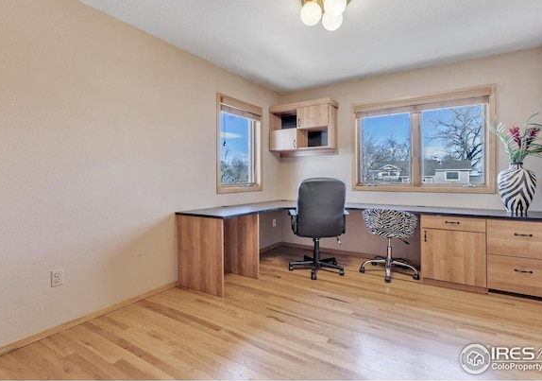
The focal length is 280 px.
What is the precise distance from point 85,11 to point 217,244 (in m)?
2.16

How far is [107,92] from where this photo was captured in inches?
92.6

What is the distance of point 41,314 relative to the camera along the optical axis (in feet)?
6.49

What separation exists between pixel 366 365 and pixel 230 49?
3.00 metres

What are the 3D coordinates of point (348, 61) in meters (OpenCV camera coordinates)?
(0.91, -1.50, 3.28)

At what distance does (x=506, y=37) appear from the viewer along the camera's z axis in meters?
2.68

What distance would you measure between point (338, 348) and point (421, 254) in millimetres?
1656

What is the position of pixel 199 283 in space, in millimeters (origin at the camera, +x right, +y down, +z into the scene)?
(-704, 915, 2796)

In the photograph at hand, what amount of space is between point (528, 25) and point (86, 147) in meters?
3.88

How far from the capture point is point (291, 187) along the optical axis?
4.57 meters

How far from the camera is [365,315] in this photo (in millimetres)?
2261

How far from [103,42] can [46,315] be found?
7.00 feet

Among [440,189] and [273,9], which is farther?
[440,189]

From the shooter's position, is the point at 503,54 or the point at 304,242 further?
the point at 304,242

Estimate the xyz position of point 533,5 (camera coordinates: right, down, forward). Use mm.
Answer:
(2047, -1440, 2167)

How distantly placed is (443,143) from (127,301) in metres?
3.84

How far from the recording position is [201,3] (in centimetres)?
218

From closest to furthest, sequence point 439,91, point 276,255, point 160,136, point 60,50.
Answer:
1. point 60,50
2. point 160,136
3. point 439,91
4. point 276,255

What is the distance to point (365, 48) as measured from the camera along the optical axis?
2936mm

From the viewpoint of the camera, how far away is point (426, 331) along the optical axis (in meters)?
2.00

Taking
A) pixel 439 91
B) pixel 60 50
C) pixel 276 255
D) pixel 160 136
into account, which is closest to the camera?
pixel 60 50

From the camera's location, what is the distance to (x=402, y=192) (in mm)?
3660

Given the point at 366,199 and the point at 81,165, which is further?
the point at 366,199
